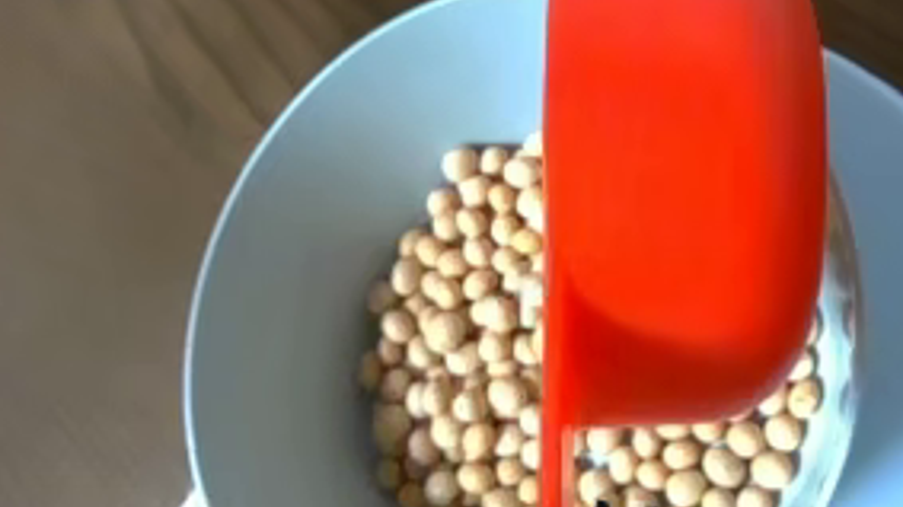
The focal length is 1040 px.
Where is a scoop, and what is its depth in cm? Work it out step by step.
Location: (687, 62)
Endpoints: (545, 269), (816, 271)
Apparent size = √((816 - 545)² + (271 - 269)²) = 271 px
Real size ≈ 2.8 cm
Distance = focal length · real size / apparent size = 1040 · 2.8 / 271 = 10.7 cm
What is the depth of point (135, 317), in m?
0.31
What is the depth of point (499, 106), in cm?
20.0
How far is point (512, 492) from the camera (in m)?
0.19
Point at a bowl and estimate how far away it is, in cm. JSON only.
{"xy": [432, 84], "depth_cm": 19.4}
